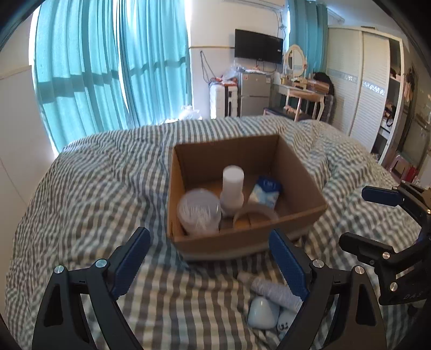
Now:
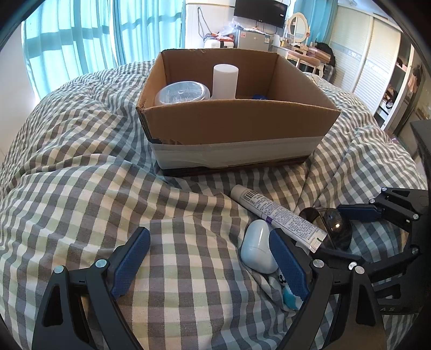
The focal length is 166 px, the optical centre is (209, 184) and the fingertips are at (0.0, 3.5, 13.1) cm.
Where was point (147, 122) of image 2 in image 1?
[177, 246]
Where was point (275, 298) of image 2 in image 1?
[270, 343]
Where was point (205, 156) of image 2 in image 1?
[219, 255]
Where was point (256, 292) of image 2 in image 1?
[253, 342]
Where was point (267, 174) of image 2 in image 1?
[268, 254]
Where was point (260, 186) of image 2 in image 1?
[262, 266]
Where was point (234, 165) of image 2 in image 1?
[241, 256]
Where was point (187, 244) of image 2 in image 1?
[208, 316]
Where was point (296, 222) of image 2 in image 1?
[286, 296]
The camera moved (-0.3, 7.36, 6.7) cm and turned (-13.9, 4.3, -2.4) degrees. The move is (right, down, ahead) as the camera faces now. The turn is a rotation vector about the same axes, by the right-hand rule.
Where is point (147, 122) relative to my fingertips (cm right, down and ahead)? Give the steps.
In image 1: (177, 246)
Lens distortion: too large to triangulate
Estimated depth ≈ 12.4 cm
Right of the camera ≈ -5.1 cm
Down from the camera ≈ -5.1 cm
Offset = (right, down, depth) − fingertips = (-5.1, -5.1, 12.4) − (0.0, 3.5, 13.1) = (-5.1, -8.6, -0.7) cm
Would the fingertips close on that exact spot? no
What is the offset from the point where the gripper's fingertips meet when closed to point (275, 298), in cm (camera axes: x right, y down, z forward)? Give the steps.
In image 1: (270, 343)
Lens distortion: too large to triangulate
Estimated depth ≈ 11.5 cm
Right of the camera ≈ 6.0 cm
Down from the camera ≈ 10.4 cm
Offset = (right, down, depth) − fingertips = (6.0, 10.4, 11.5) − (0.0, 3.5, 13.1) = (6.0, 6.9, -1.6) cm
Would the fingertips close on that exact spot? no
